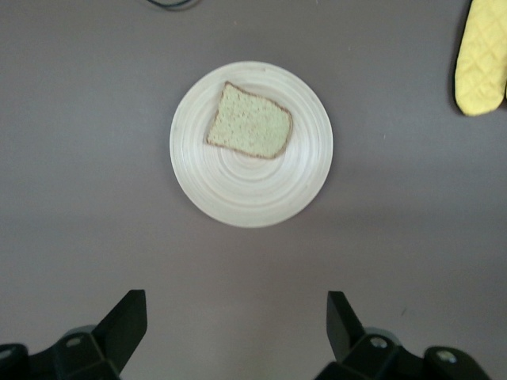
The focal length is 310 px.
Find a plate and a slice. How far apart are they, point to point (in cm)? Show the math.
Plate: at (243, 190), depth ≈ 60.1 cm
Slice: at (252, 126), depth ≈ 56.4 cm
Offset in the image plane ≈ 11.9 cm
Depth offset = 60.1 - 56.4 = 3.7 cm
Straight-line distance = √(offset in the image plane² + depth offset²) = √(11.9² + 3.7²) = 12.5 cm
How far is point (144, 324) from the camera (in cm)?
15.2
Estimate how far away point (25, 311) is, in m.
0.66
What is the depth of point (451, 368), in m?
0.09
